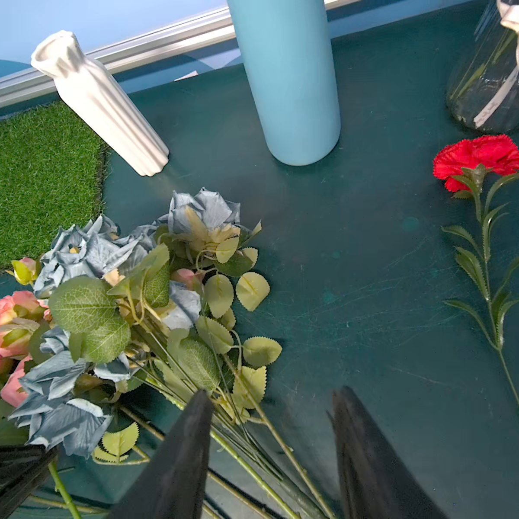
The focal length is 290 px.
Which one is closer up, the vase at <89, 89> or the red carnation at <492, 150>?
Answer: red carnation
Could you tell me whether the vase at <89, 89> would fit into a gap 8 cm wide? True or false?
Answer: true
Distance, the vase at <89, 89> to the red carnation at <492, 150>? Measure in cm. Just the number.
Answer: 42.4
